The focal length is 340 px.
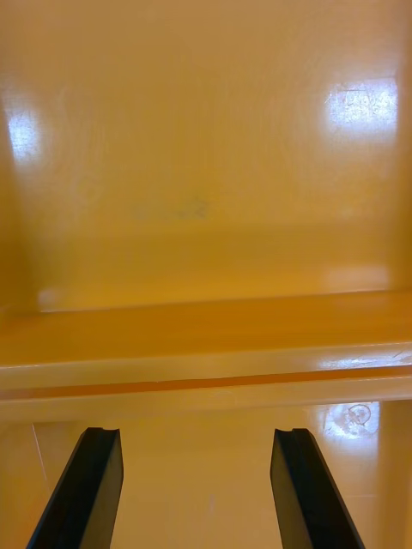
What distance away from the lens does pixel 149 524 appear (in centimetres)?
29.1

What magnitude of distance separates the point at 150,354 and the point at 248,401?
5.8 centimetres

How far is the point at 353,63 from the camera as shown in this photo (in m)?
0.196

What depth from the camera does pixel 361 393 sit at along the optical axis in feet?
0.589

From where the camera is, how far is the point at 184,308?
9.15 inches

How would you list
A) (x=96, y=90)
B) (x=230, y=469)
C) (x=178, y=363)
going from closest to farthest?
(x=178, y=363)
(x=96, y=90)
(x=230, y=469)

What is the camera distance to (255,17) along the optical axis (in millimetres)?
190

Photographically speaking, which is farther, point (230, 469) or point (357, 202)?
point (230, 469)

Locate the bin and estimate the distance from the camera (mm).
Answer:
[207, 172], 213 mm

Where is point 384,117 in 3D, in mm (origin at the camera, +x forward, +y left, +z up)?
(204, -113, 95)

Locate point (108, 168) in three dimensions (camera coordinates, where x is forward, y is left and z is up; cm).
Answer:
(21.3, 5.7, 6.7)

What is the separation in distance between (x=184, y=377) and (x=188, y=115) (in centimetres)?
15.3

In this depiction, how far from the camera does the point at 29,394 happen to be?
184 mm

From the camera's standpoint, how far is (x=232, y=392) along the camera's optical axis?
181 millimetres

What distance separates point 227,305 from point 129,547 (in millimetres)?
245

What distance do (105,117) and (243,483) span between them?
29.4cm

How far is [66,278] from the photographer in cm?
23.3

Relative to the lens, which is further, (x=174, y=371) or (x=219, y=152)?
(x=219, y=152)
